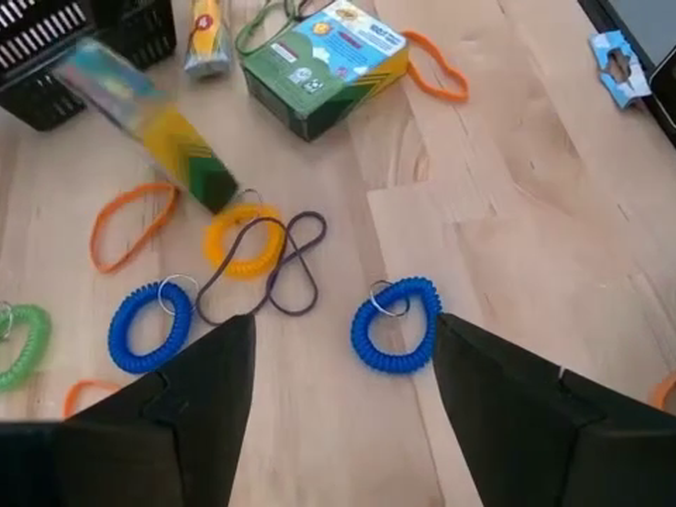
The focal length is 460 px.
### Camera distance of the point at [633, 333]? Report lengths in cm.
25.0cm.

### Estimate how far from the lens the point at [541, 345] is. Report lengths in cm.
24.9cm.

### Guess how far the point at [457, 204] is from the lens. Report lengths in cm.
29.0cm.

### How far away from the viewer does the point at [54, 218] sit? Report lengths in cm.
30.1cm.

